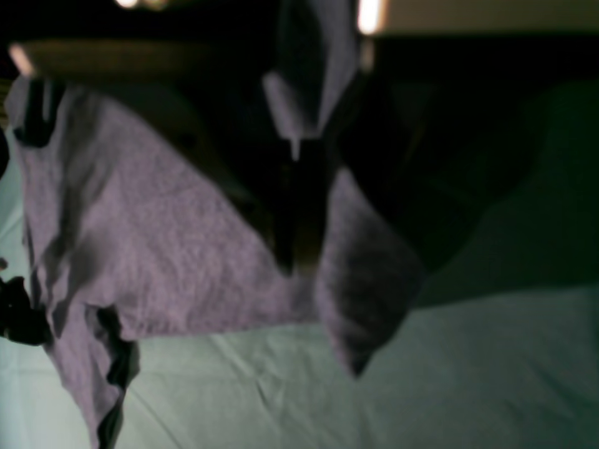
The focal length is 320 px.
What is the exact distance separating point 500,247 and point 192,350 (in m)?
0.241

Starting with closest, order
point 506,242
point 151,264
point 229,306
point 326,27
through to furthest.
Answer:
point 506,242
point 326,27
point 229,306
point 151,264

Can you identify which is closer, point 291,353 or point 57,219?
point 291,353

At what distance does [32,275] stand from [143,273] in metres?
0.335

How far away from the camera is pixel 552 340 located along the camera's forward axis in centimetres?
11.9

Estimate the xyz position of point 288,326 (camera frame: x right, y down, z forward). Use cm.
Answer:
(-0.8, 6.6, 20.5)

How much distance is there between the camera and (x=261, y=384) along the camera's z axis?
0.222 m

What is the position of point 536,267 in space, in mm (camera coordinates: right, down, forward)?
(89, 16, 121)

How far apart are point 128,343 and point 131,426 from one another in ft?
0.266

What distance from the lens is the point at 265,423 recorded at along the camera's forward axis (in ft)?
0.721

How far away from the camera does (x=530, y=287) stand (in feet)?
0.402

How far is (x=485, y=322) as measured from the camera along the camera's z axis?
13.3cm

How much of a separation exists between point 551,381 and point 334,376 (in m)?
0.100

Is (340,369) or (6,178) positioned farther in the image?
(6,178)

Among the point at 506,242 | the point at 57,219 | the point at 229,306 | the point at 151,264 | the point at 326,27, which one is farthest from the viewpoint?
the point at 57,219

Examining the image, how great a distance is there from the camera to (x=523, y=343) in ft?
0.410

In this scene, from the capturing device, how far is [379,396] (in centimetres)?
16.6

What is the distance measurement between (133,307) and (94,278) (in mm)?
90

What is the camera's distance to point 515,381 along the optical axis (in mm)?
127

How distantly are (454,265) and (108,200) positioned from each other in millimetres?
355

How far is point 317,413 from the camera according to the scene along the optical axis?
191 millimetres

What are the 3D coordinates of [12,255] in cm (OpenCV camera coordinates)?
(-51.1, 5.6, 62.7)
